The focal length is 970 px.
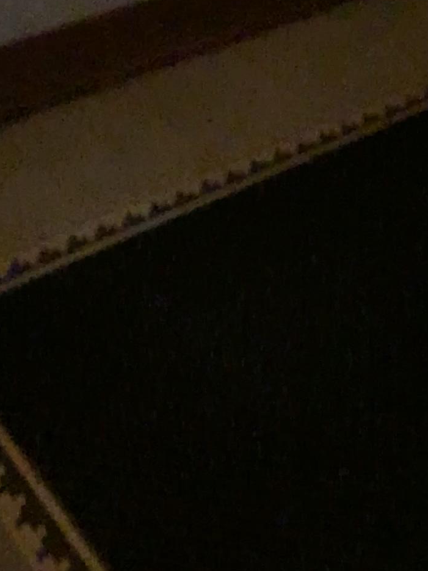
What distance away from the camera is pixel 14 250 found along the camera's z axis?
2254 millimetres

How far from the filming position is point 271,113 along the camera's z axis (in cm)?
274

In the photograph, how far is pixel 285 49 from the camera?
9.91 feet

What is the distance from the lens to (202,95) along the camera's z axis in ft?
9.20

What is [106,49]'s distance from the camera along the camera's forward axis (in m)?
2.80

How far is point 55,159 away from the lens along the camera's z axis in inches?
101
